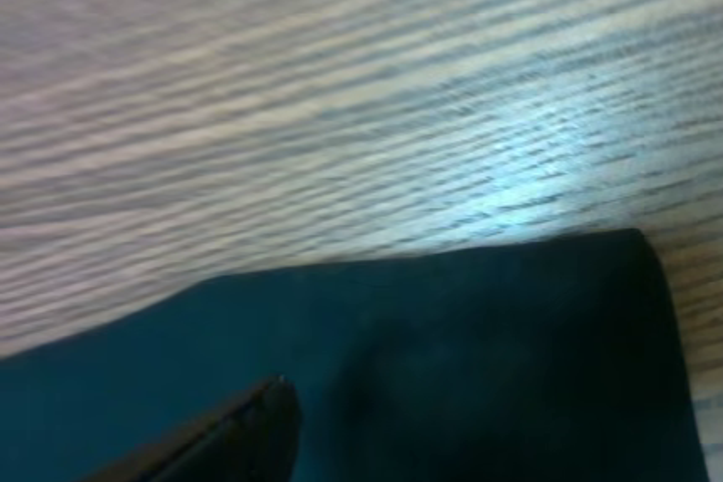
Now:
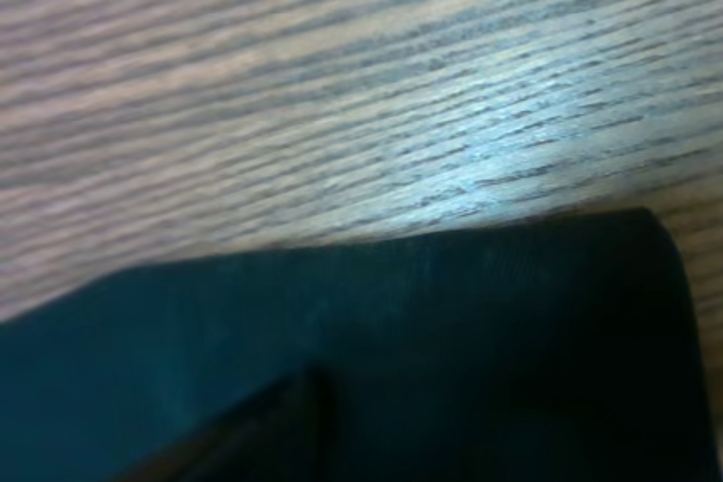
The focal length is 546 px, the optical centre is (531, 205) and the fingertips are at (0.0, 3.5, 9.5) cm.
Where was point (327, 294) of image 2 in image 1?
[377, 299]
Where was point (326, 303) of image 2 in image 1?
[376, 306]
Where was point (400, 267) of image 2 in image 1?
[436, 278]
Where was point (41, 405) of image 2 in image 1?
[143, 389]
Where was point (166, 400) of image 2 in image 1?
[244, 386]
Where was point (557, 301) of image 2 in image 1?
[565, 305]
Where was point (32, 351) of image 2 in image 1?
[137, 345]
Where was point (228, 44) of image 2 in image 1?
[295, 94]
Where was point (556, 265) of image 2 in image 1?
[563, 277]
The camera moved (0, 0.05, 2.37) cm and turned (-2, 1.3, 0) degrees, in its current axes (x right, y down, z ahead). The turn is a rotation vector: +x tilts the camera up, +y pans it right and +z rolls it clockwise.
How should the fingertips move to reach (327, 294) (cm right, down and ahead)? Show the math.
Same point in image 1: (377, 299)
Lens distortion: small
With the camera's turn undone = (377, 299) rotated by (2, -1.3, 0) degrees = (364, 280)
Shift in x = 364 - 327 = 37 px
Pixels from centre = 364 - 531 = -167 px
Depth = (focal length * move right - pixels from centre * move ahead) / shift = (546 * 0 - (-167) * 2.37) / 37 = (0 - (-395.79)) / 37 = 395.79 / 37 = 10.7 cm
Right of the camera = (x - centre x) * depth / focal length = (327 - 531) * 10.7 / 546 = -4.0 cm
Down from the camera = (y - centre y) * depth / focal length = (294 - 205) * 10.7 / 546 = 1.7 cm
Offset = (right, down, depth) - fingertips = (-4.0, 1.7, 10.7) - (0.0, 3.5, 9.5) = (-4.0, -1.8, 1.2) cm
Would closing now pinch that exact spot? no
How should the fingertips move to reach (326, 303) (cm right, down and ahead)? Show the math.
Same point in image 1: (376, 306)
Lens distortion: small
With the camera's turn undone = (376, 306) rotated by (2, -1.3, 0) degrees = (363, 287)
Shift in x = 363 - 326 = 37 px
Pixels from centre = 363 - 531 = -168 px
Depth = (focal length * move right - pixels from centre * move ahead) / shift = (546 * 0 - (-168) * 2.37) / 37 = (0 - (-398.16)) / 37 = 398.16 / 37 = 10.8 cm
Right of the camera = (x - centre x) * depth / focal length = (326 - 531) * 10.8 / 546 = -4.1 cm
Down from the camera = (y - centre y) * depth / focal length = (303 - 205) * 10.8 / 546 = 1.9 cm
Offset = (right, down, depth) - fingertips = (-4.1, 1.9, 10.8) - (0.0, 3.5, 9.5) = (-4.1, -1.6, 1.3) cm
Would closing now pinch that exact spot? no
